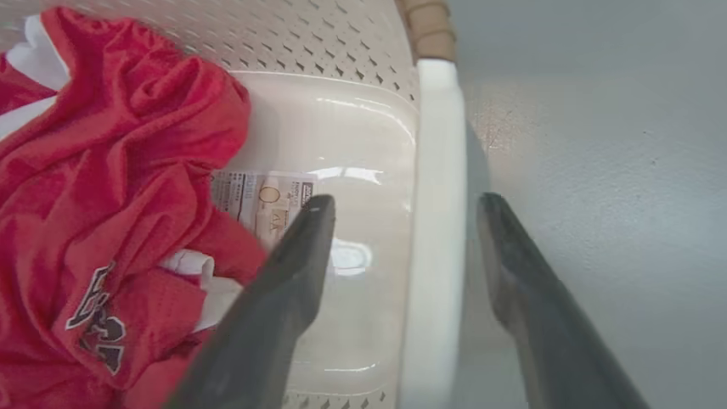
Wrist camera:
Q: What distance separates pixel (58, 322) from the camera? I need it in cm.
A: 17.1
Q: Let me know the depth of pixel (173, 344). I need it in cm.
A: 19.2
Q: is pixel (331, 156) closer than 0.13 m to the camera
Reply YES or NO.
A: NO
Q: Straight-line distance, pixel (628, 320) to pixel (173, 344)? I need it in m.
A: 0.204
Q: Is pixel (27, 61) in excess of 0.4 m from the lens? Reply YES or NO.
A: NO
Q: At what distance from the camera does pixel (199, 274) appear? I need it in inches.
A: 7.9
